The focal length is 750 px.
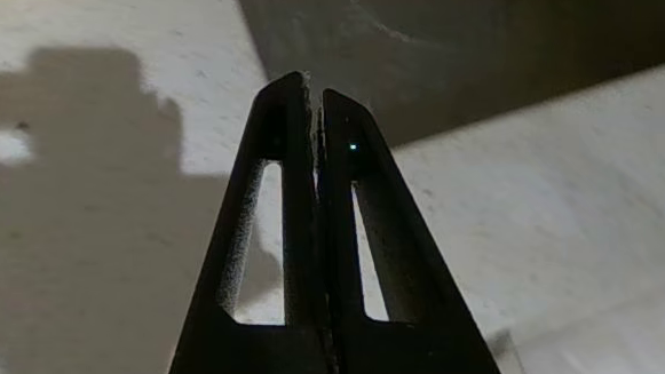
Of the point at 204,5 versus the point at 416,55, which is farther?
the point at 416,55

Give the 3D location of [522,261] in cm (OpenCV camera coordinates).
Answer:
(9.3, 3.6, 39.0)

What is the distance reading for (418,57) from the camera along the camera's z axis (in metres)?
0.668

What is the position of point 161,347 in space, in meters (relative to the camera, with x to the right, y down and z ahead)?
(-0.077, 0.072, 0.333)

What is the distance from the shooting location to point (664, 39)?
2.399 feet

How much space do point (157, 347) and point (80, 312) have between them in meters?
0.038

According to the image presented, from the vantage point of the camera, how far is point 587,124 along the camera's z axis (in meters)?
0.419

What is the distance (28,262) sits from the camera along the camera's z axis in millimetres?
325

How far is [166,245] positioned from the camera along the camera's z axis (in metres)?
0.343

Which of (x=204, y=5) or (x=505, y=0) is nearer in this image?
(x=204, y=5)

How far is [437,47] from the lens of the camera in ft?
2.216

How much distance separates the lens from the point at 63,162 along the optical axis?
33.9 centimetres

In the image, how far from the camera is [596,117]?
422mm

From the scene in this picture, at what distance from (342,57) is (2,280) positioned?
39.7cm

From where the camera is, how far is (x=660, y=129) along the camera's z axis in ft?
1.411

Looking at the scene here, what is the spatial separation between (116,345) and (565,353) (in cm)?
116.3

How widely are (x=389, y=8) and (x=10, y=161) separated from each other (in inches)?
16.67

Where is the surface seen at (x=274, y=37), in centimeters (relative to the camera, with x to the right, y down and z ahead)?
(-5.1, -13.1, 63.9)

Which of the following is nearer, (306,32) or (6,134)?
(6,134)

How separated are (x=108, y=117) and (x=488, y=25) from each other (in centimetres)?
43.9

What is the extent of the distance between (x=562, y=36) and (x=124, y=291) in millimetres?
518
